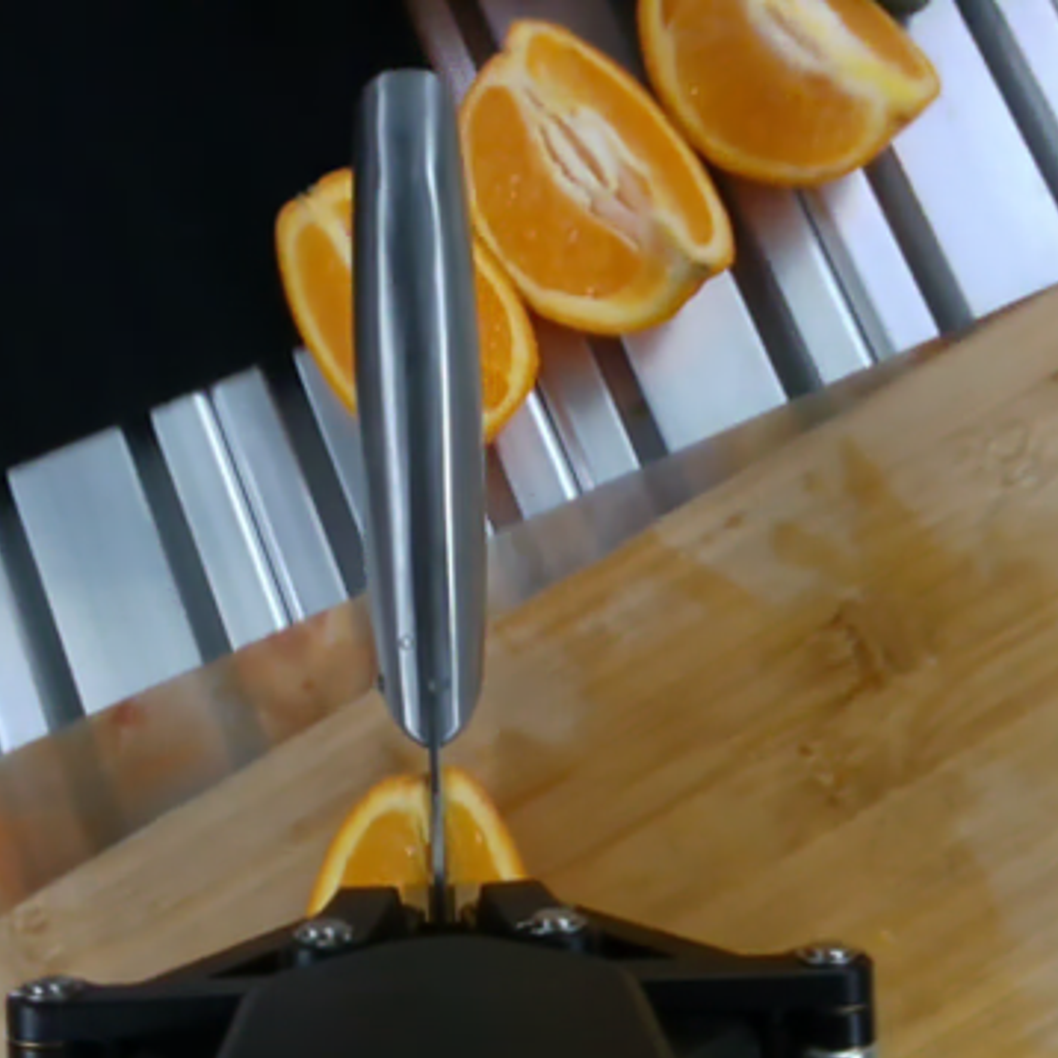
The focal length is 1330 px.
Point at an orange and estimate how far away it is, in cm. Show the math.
Pixel: (601, 223)
Edge pixels: (488, 67), (675, 311)
Apparent size = √((675 − 488)² + (311 − 67)²) = 307 px
True size ≈ 7.2 cm
Distance from the camera = focal length × true size ÷ apparent size = 1330 × 7.2 ÷ 307 = 31.2 cm
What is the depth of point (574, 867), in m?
0.30
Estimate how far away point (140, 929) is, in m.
0.31
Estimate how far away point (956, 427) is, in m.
0.31
